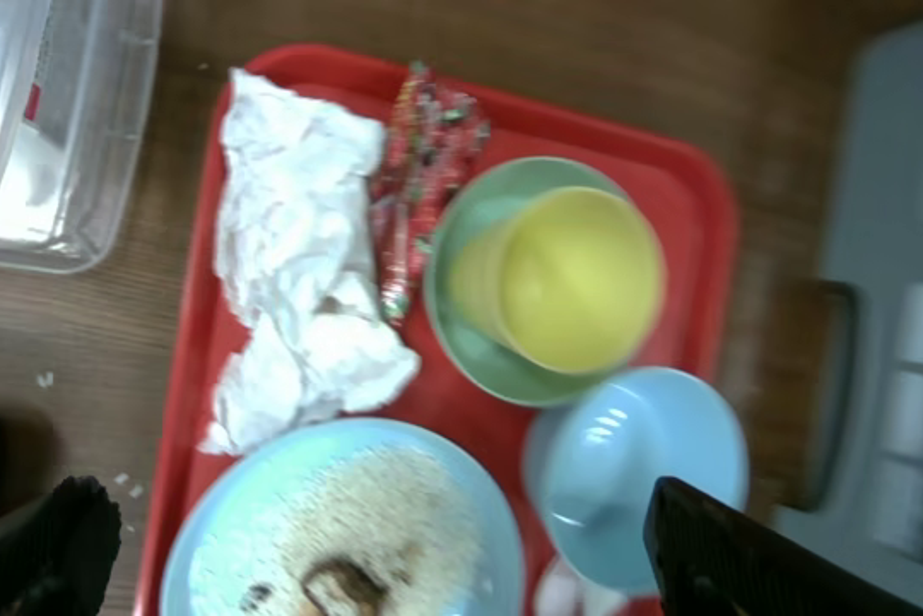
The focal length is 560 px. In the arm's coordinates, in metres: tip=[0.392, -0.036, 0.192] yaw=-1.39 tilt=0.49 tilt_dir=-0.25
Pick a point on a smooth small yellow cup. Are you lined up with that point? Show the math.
Smooth small yellow cup: at (558, 276)
Going straight down, the gripper lands at: (300, 374)
Gap right in the picture ≈ 0.107 m
Gap up in the picture ≈ 0.047 m
Picture right, in the arm's axes = (cos(yaw), sin(yaw)) = (cos(-1.39), sin(-1.39)) = (0.180, -0.984)
Picture up, in the arm's axes = (-sin(yaw), cos(yaw)) = (0.984, 0.180)
Move = gap right · picture right + gap up · picture up = 0.107 · (0.180, -0.984) + 0.047 · (0.984, 0.180) = (0.066, -0.097) m
Target = tip + move = (0.392, -0.036) + (0.066, -0.097) = (0.458, -0.133) m
Length of the move = √(0.066² + (-0.097)²) = 0.117 m
Lined up (within 0.02 m)? 0.117 ≥ 0.02, so no
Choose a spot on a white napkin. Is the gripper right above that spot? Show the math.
White napkin: at (325, 361)
Going straight down, the gripper lands at: (300, 374)
Gap right in the picture ≈ 0.012 m
Gap up in the picture ≈ 0.007 m
Picture right, in the arm's axes = (cos(yaw), sin(yaw)) = (cos(-1.39), sin(-1.39)) = (0.180, -0.984)
Picture up, in the arm's axes = (-sin(yaw), cos(yaw)) = (0.984, 0.180)
Move = gap right · picture right + gap up · picture up = 0.012 · (0.180, -0.984) + 0.007 · (0.984, 0.180) = (0.009, -0.011) m
Target = tip + move = (0.392, -0.036) + (0.009, -0.011) = (0.401, -0.047) m
Length of the move = √(0.009² + (-0.011)²) = 0.014 m
Lined up (within 0.02 m)? 0.014 < 0.02, so yes
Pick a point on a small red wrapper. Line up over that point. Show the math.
Small red wrapper: at (440, 130)
Going straight down, the gripper lands at: (300, 374)
Gap right in the picture ≈ 0.071 m
Gap up in the picture ≈ 0.124 m
Picture right, in the arm's axes = (cos(yaw), sin(yaw)) = (cos(-1.39), sin(-1.39)) = (0.180, -0.984)
Picture up, in the arm's axes = (-sin(yaw), cos(yaw)) = (0.984, 0.180)
Move = gap right · picture right + gap up · picture up = 0.071 · (0.180, -0.984) + 0.124 · (0.984, 0.180) = (0.135, -0.048) m
Target = tip + move = (0.392, -0.036) + (0.135, -0.048) = (0.527, -0.084) m
Length of the move = √(0.135² + (-0.048)²) = 0.143 m
Lined up before the move (within 0.02 m)? 0.143 ≥ 0.02, so no
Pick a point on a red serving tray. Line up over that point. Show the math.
Red serving tray: at (672, 180)
Going straight down, the gripper lands at: (300, 374)
Gap right in the picture ≈ 0.224 m
Gap up in the picture ≈ 0.111 m
Picture right, in the arm's axes = (cos(yaw), sin(yaw)) = (cos(-1.39), sin(-1.39)) = (0.180, -0.984)
Picture up, in the arm's axes = (-sin(yaw), cos(yaw)) = (0.984, 0.180)
Move = gap right · picture right + gap up · picture up = 0.224 · (0.180, -0.984) + 0.111 · (0.984, 0.180) = (0.150, -0.200) m
Target = tip + move = (0.392, -0.036) + (0.150, -0.200) = (0.542, -0.236) m
Length of the move = √(0.150² + (-0.200)²) = 0.250 m
Lined up before the move (within 0.02 m)? 0.250 ≥ 0.02, so no
